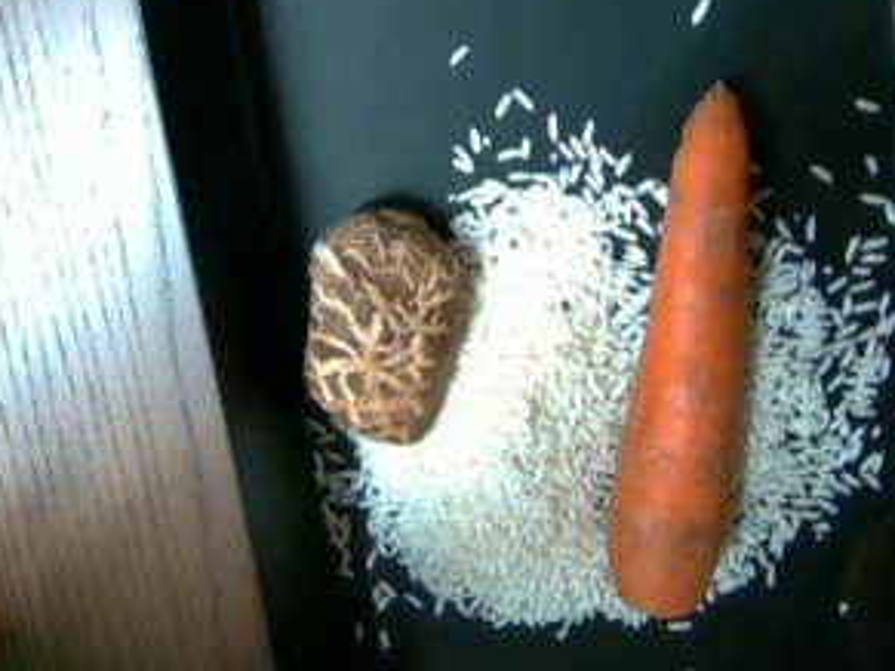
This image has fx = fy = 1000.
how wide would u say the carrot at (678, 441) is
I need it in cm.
2.5cm.

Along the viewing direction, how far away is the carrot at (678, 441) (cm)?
25.1cm.

